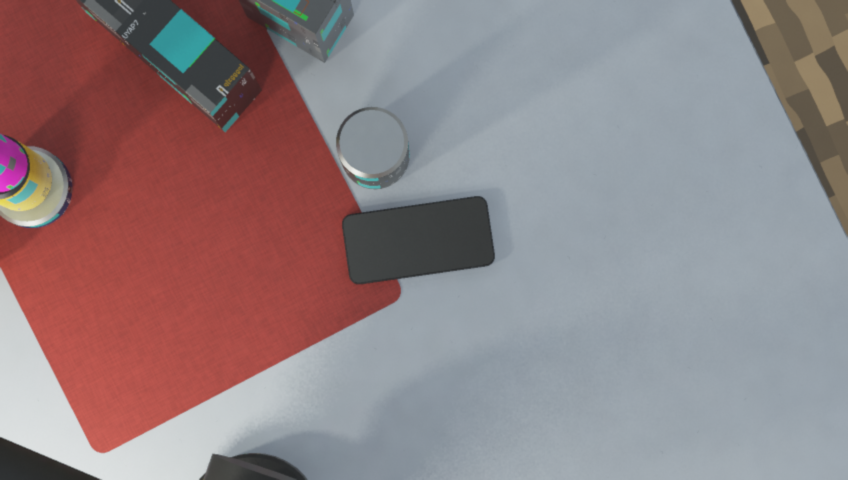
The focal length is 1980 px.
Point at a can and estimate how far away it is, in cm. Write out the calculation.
Position in the image: (373, 147)
Edges: (336, 148), (408, 148)
Size in pixels = 408 - 336 = 72 px
Physical size ≈ 7.4 cm
Depth = focal length * physical size / size in pixels = 1980 * 7.4 / 72 = 203.5 cm
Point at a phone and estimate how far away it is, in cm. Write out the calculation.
Position in the image: (418, 240)
Edges: (345, 250), (490, 229)
Size in pixels = sqrt((490 - 345)^2 + (250 - 229)^2) = 147 px
Physical size ≈ 15.7 cm
Depth = focal length * physical size / size in pixels = 1980 * 15.7 / 147 = 211.5 cm
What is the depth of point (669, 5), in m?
2.15
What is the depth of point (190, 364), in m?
2.12
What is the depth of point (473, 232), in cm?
211.9
